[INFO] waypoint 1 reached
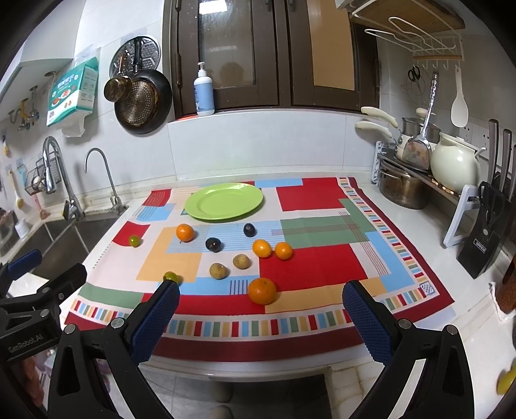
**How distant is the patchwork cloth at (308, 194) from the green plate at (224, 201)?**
25.1 cm.

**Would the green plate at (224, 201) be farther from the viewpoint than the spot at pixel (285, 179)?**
No.

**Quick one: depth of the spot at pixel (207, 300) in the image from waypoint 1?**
28.1 cm.

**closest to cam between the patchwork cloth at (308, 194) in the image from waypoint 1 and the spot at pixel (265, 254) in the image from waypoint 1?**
The spot at pixel (265, 254) in the image from waypoint 1.

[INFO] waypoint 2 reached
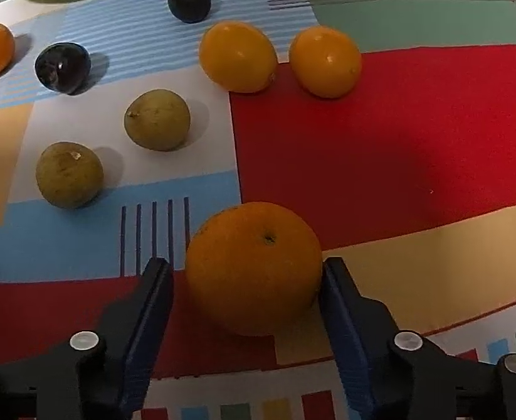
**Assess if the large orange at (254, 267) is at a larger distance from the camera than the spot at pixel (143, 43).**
No.

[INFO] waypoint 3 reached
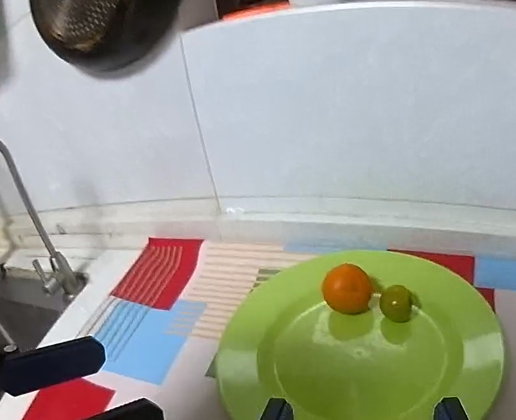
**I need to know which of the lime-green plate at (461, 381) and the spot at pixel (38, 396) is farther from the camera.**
The spot at pixel (38, 396).

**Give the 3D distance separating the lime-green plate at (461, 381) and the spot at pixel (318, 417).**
10.2 cm.

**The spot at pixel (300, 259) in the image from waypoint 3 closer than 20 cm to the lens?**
No.

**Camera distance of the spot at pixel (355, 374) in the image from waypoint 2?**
7.8 cm.

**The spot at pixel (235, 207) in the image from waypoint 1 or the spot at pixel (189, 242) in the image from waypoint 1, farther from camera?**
The spot at pixel (235, 207) in the image from waypoint 1.

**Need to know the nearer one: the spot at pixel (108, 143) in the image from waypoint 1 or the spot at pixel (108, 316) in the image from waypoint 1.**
The spot at pixel (108, 316) in the image from waypoint 1.

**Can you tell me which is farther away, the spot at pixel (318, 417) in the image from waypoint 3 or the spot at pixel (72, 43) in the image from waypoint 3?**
The spot at pixel (72, 43) in the image from waypoint 3.

